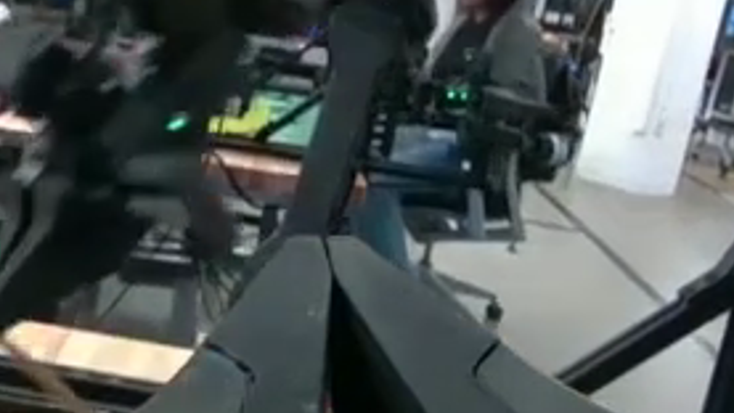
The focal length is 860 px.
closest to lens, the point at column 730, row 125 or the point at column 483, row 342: The point at column 483, row 342.
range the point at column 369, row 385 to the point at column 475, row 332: 11 mm.
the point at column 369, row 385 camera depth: 83 mm.
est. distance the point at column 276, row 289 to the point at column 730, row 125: 6253 mm.
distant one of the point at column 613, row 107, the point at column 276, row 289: The point at column 613, row 107.
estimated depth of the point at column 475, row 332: 80 mm.
